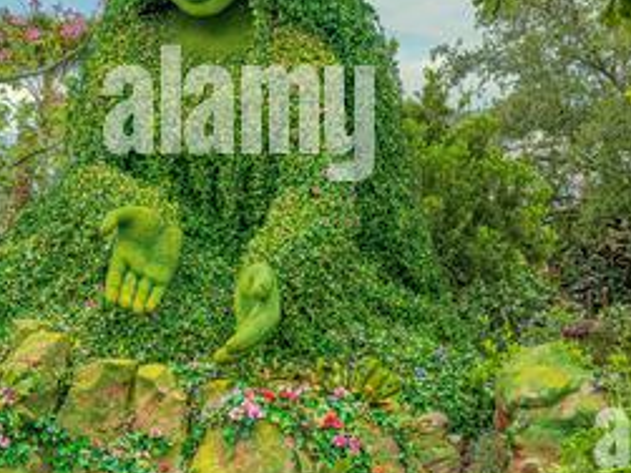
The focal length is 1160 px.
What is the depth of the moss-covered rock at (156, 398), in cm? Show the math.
Edges: (160, 364), (160, 436)
Actual size: about 33.2 cm
Size in the image = 436 - 364 = 72 px
Depth = focal length * actual size / size in the image = 1160 * 33.2 / 72 = 534.9 cm
